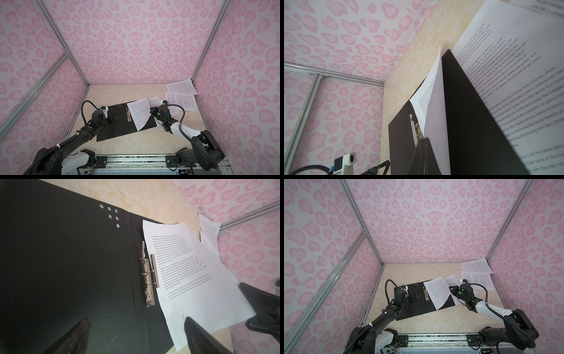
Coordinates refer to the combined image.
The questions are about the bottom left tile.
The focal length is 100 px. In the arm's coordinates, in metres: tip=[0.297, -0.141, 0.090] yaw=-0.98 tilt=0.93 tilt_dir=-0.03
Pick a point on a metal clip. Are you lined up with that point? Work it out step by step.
Metal clip: pixel (149, 276)
Going straight down, the gripper lands at: (104, 311)
Offset right in the image ≈ 0.095 m
Offset up in the image ≈ 0.060 m
Image right, in the arm's axes = (cos(yaw), sin(yaw)) = (cos(-0.98), sin(-0.98)) = (0.557, -0.830)
Image up, in the arm's axes = (-sin(yaw), cos(yaw)) = (0.830, 0.557)
Move = offset right × image right + offset up × image up = 0.095 × (0.557, -0.830) + 0.060 × (0.830, 0.557) = (0.103, -0.045) m
Goal = tip + move = (0.297, -0.141) + (0.103, -0.045) = (0.400, -0.186) m
Length of the move = √(0.103² + (-0.045)²) = 0.112 m
Lined up (within 0.02 m)? 0.112 ≥ 0.02, so no
